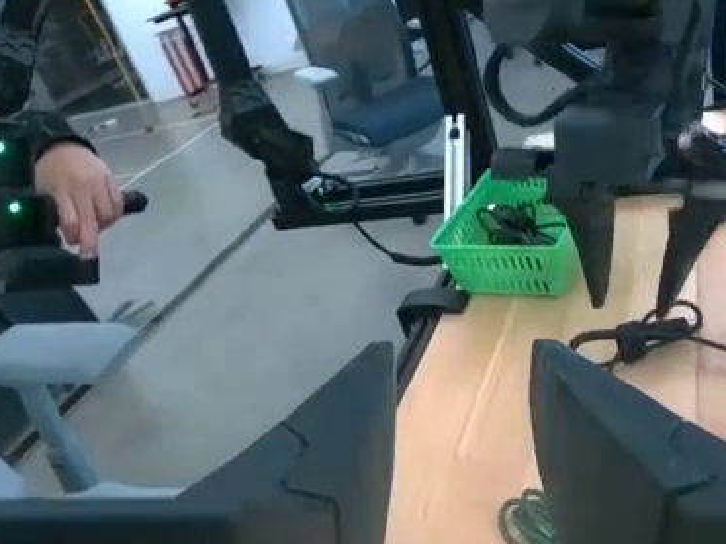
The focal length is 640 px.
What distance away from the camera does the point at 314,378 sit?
192.0 cm

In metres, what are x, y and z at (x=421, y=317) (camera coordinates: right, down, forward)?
(0.051, 0.039, 0.541)

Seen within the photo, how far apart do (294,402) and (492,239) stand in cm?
139.5

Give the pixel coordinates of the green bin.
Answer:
(509, 237)

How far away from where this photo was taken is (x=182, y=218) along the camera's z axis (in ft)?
11.660

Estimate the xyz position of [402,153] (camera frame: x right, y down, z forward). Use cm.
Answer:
(17.0, -50.2, 267.7)

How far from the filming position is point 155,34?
475.7 centimetres

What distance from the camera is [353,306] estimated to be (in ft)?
7.195

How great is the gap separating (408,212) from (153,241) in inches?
114.62

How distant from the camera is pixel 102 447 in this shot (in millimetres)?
1999

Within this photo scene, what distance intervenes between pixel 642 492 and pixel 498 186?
556 millimetres

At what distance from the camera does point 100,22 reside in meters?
4.725

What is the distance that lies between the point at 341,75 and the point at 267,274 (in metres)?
0.935

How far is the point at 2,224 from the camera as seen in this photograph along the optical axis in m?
0.528

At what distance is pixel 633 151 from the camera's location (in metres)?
0.297

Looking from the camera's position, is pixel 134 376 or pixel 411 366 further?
pixel 134 376

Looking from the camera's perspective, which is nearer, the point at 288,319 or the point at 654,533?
the point at 654,533

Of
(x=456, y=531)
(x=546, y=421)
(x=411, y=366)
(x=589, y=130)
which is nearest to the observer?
(x=546, y=421)
